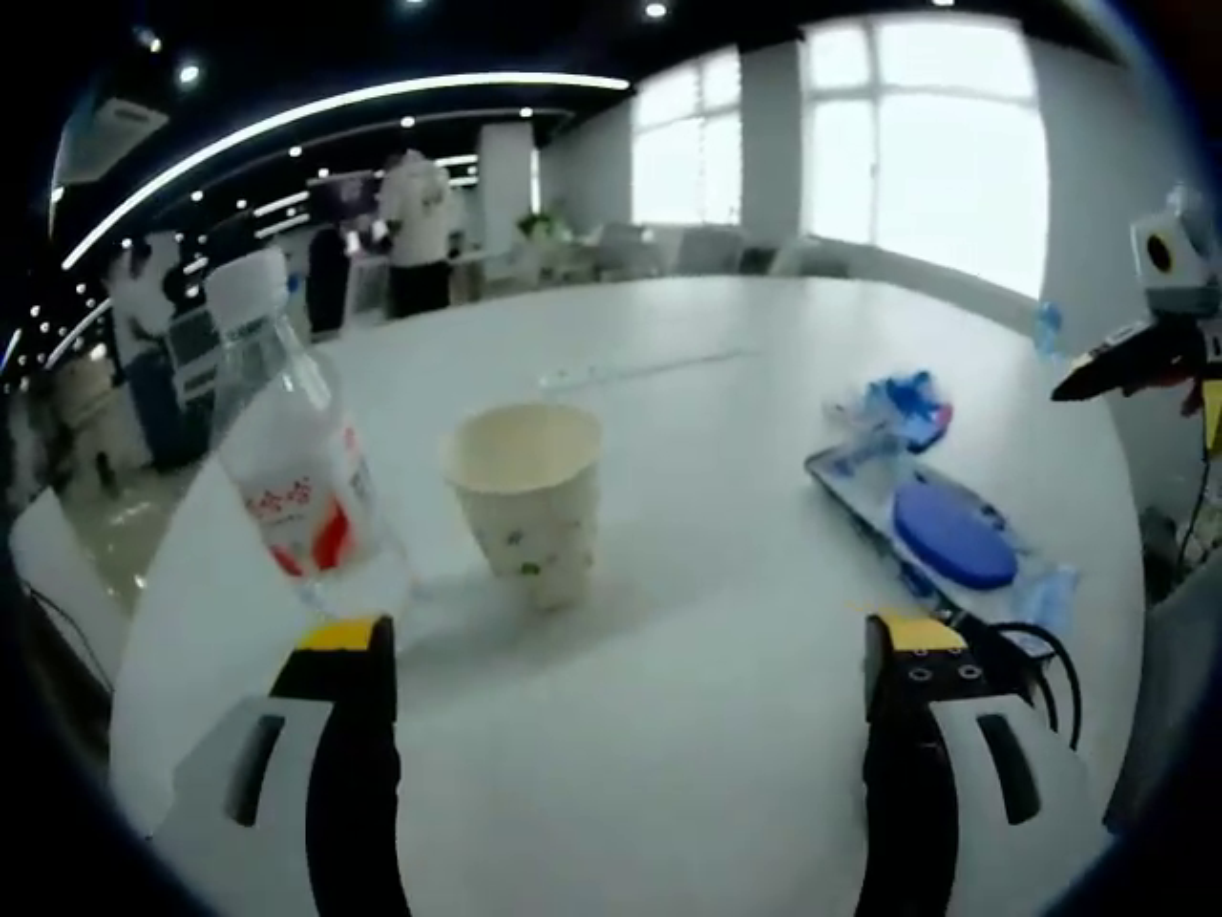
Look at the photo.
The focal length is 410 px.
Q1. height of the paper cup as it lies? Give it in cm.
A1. 7.8

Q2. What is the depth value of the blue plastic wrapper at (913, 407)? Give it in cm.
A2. 33.9

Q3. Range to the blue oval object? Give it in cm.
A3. 20.0

